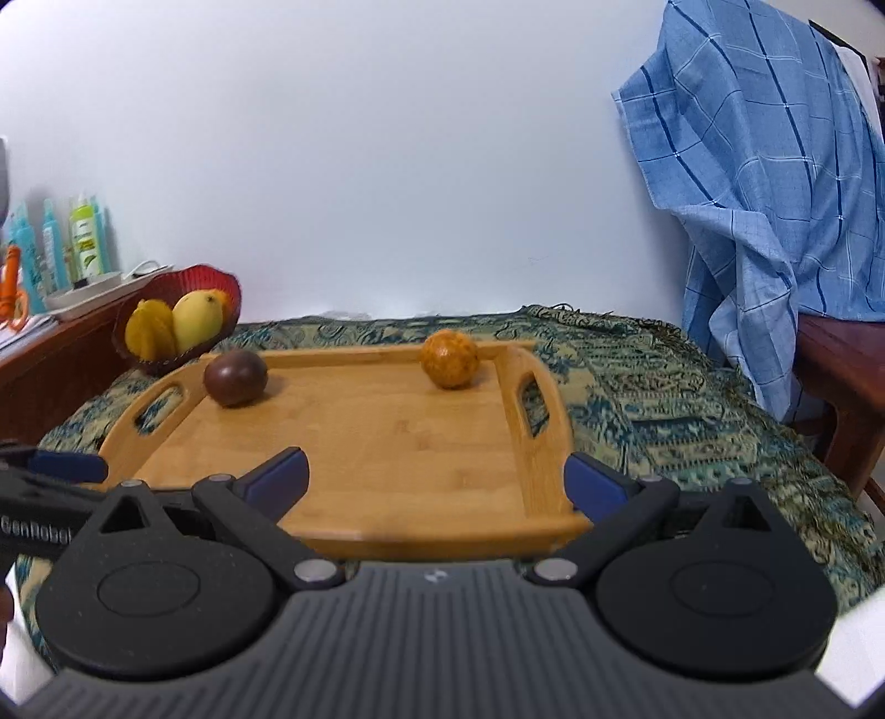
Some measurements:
Before the grasp: does the small orange @ (449, 355) fit within a 4 inches grip aperture? Return a boolean.
True
Does the small orange @ (449, 355) or the patterned cloth @ (748, 128) sit farther from the camera? Use a full sentence.
As for the small orange @ (449, 355) and the patterned cloth @ (748, 128), the farther away is the patterned cloth.
